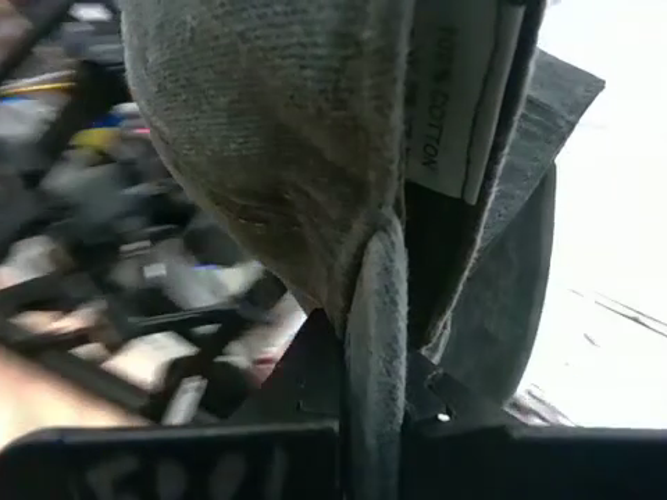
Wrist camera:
is the camera less than 4 cm away from point (321,235)
Answer: No.
Where along the depth axis is point (466,367), counting from the camera?
Answer: 17.3 cm.
What depth does the camera see point (221,157) at?
Answer: 9.9 cm.
Using depth, how far is point (416,425) from point (499,118)?
Answer: 6.0 cm.
Which is closer to the camera if you compare point (459,82) and point (416,425)?
Answer: Point (416,425).
